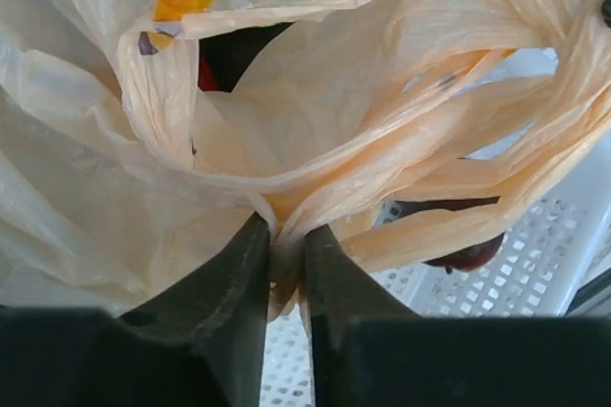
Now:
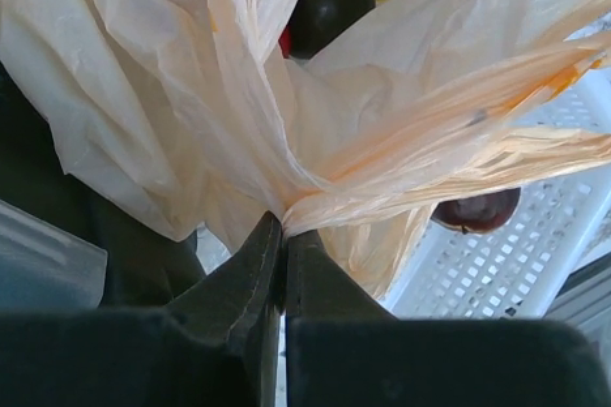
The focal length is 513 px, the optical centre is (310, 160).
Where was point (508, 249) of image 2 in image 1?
[508, 270]
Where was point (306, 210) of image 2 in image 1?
moved
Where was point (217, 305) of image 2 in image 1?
on the gripper
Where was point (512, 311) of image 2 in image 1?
hidden
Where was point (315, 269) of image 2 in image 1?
on the gripper
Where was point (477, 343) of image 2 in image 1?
on the gripper
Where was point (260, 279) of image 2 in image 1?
on the gripper
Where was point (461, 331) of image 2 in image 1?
on the gripper
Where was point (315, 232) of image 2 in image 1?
on the gripper
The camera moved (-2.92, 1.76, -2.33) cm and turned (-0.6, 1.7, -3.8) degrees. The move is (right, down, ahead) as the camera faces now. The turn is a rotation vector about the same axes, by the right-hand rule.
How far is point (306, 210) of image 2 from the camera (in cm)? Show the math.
Same point in image 1: it moved, so can't triangulate
Depth: about 13.1 cm
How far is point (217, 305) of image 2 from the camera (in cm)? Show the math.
Same point in image 1: it moves with the camera, so can't triangulate
Depth: about 8.1 cm
